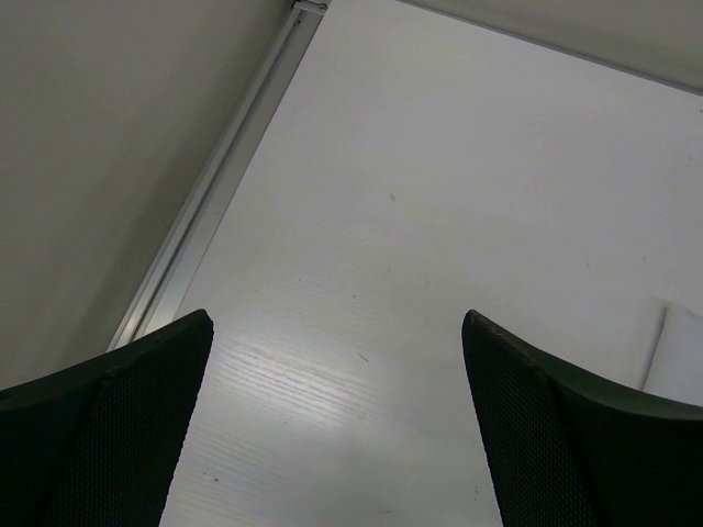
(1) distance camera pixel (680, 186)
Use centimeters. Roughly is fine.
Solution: 49 cm
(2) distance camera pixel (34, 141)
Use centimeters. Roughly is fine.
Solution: 27 cm
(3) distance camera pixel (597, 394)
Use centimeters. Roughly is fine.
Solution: 8 cm
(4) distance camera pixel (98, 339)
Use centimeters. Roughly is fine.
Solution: 40 cm
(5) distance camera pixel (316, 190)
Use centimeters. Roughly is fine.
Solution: 45 cm
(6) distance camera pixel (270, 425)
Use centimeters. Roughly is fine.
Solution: 37 cm
